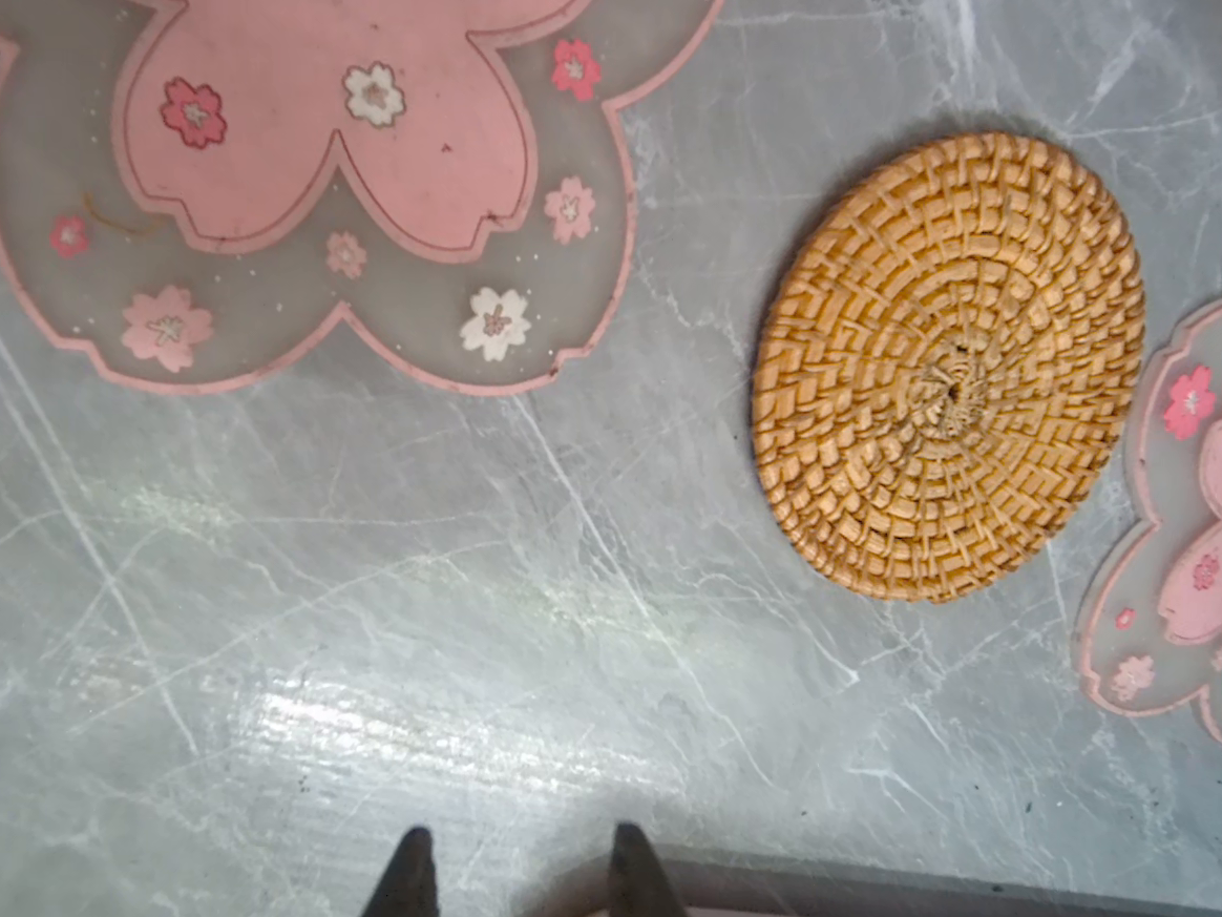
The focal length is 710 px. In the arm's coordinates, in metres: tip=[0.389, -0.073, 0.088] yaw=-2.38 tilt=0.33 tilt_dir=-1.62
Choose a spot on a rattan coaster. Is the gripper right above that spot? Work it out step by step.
Rattan coaster: at (951, 348)
Going straight down, the gripper lands at: (452, 621)
Error right in the picture ≈ 0.121 m
Error up in the picture ≈ 0.057 m
Picture right, in the arm's axes = (cos(yaw), sin(yaw)) = (cos(-2.38), sin(-2.38)) = (-0.724, -0.690)
Picture up, in the arm's axes = (-sin(yaw), cos(yaw)) = (0.690, -0.724)
Move = error right × picture right + error up × picture up = 0.121 × (-0.724, -0.690) + 0.057 × (0.690, -0.724) = (-0.048, -0.125) m
Target = tip + move = (0.389, -0.073) + (-0.048, -0.125) = (0.341, -0.198) m
Length of the move = √((-0.048)² + (-0.125)²) = 0.134 m
Lined up (within 0.02 m)? 0.134 ≥ 0.02, so no
